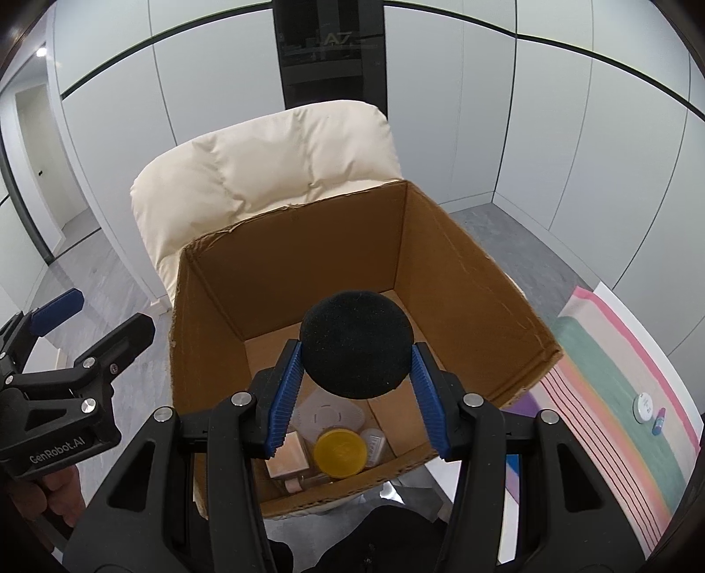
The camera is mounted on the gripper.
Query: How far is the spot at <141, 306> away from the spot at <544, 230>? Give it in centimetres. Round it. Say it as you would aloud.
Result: Two hundred twelve centimetres
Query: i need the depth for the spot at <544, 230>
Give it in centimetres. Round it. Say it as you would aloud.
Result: One hundred sixteen centimetres
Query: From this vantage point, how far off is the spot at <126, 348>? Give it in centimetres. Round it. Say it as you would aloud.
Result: Nine centimetres
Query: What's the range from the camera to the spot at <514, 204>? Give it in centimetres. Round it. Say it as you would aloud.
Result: One hundred thirty centimetres
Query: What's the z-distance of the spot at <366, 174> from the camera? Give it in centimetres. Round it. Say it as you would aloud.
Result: Forty-nine centimetres
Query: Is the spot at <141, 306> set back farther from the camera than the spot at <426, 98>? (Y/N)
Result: Y
